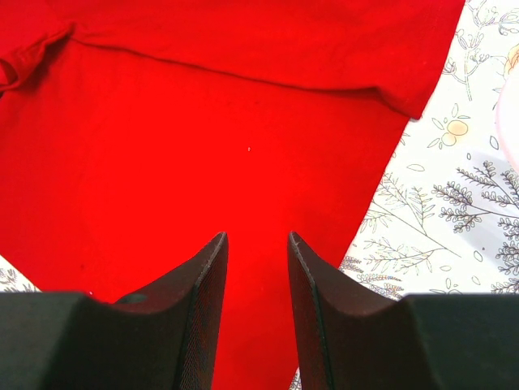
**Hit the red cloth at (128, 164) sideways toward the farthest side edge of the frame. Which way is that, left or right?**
right

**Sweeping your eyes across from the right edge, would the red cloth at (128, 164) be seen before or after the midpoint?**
after

